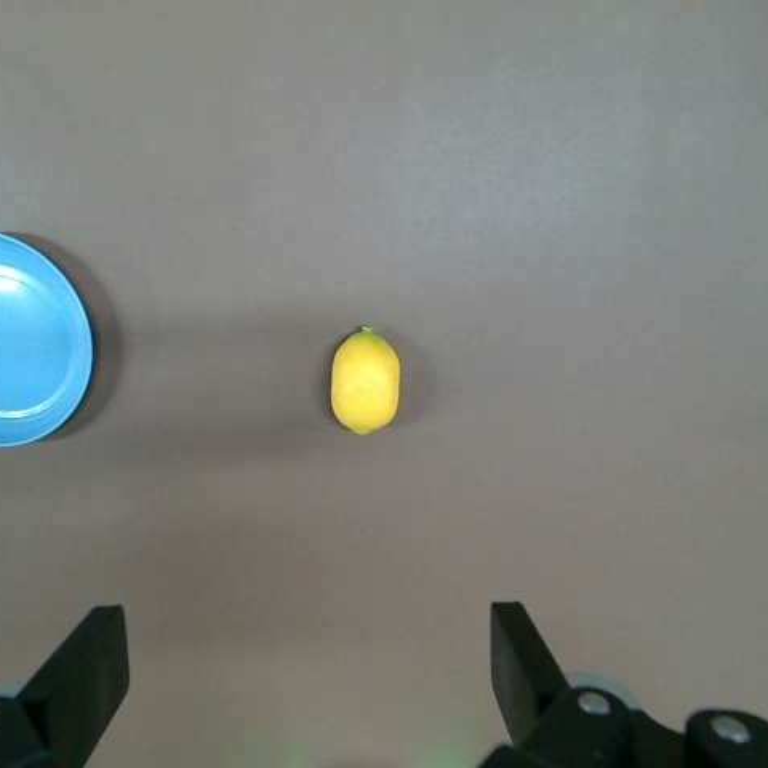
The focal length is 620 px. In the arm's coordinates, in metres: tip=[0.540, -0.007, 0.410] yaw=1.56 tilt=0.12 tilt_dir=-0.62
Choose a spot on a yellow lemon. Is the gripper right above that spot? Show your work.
Yellow lemon: at (364, 381)
Spot straight below the gripper: (362, 365)
Error right in the picture ~ 0.000 m
Error up in the picture ~ -0.013 m
Picture right, in the arm's axes = (cos(yaw), sin(yaw)) = (cos(1.56), sin(1.56)) = (0.011, 1.000)
Picture up, in the arm's axes = (-sin(yaw), cos(yaw)) = (-1.000, 0.011)
Move = error right * picture right + error up * picture up = 0.000 * (0.011, 1.000) + (-0.013) * (-1.000, 0.011) = (0.013, 0.000) m
Goal = tip + move = (0.540, -0.007) + (0.013, 0.000) = (0.553, -0.007) m
Length of the move = sqrt(0.013**2 + 0.000**2) = 0.013 m
Lined up (within 0.02 m)? 0.013 < 0.02, so yes
